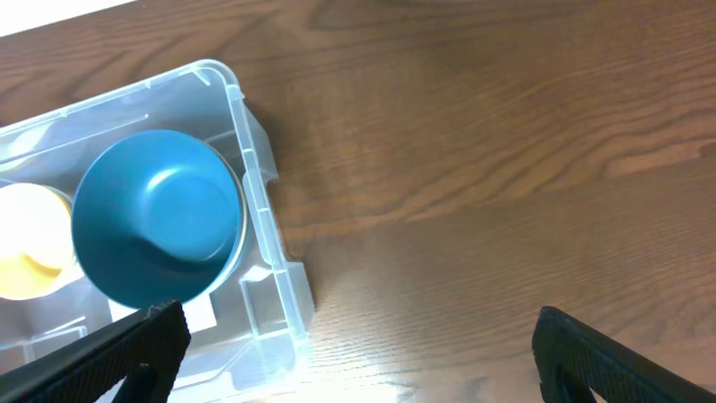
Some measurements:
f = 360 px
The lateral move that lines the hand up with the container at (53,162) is 0.314 m left.
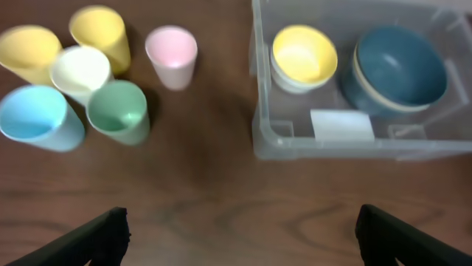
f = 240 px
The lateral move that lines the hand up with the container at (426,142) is 0.258 m right.
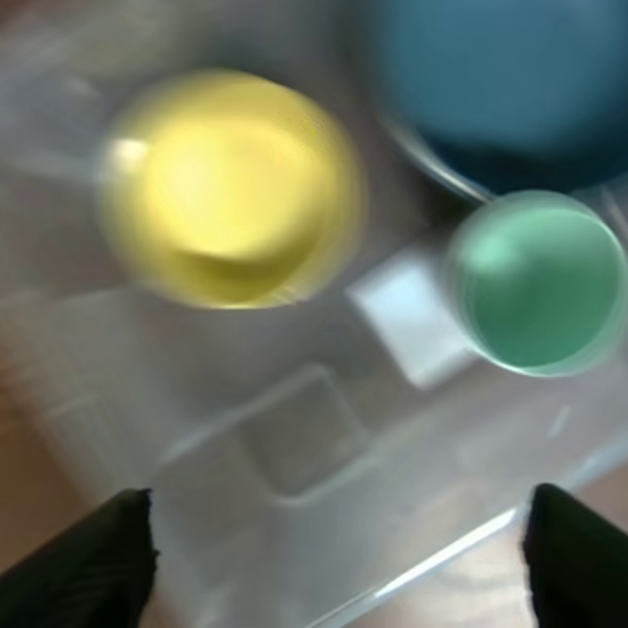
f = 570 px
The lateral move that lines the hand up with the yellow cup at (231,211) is 0.055 m left.
